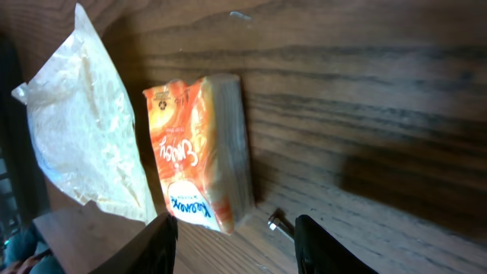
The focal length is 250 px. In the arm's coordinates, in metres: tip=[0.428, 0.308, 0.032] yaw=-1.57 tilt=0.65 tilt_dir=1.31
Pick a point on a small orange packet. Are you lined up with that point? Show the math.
Small orange packet: pixel (196, 120)
Spot straight below the gripper: (285, 189)
Offset right in the image ≈ -0.031 m
Offset up in the image ≈ 0.036 m
Image right, in the arm's axes = (cos(yaw), sin(yaw)) = (cos(-1.57), sin(-1.57)) = (0.001, -1.000)
Image up, in the arm's axes = (-sin(yaw), cos(yaw)) = (1.000, 0.001)
Move = offset right × image right + offset up × image up = -0.031 × (0.001, -1.000) + 0.036 × (1.000, 0.001) = (0.036, 0.031) m
Goal = tip + move = (0.428, 0.308) + (0.036, 0.031) = (0.464, 0.339) m
Length of the move = √(0.036² + 0.031²) = 0.048 m
Lined up (within 0.02 m)? 0.048 ≥ 0.02, so no
